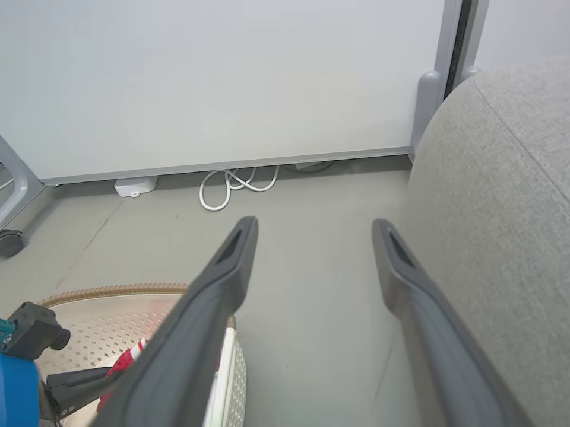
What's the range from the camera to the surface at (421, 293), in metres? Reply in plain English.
0.07 m.

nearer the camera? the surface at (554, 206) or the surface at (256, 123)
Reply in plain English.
Closer: the surface at (554, 206)

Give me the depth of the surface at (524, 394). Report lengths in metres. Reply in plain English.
Roughly 0.13 m.

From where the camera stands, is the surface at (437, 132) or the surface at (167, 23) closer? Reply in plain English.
The surface at (437, 132), I think.

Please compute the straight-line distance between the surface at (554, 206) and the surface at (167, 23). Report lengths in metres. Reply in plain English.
Close to 0.59 m.

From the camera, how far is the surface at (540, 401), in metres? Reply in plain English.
Around 0.12 m.

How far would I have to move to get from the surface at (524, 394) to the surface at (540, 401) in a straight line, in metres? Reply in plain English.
Around 0.01 m, point to point.

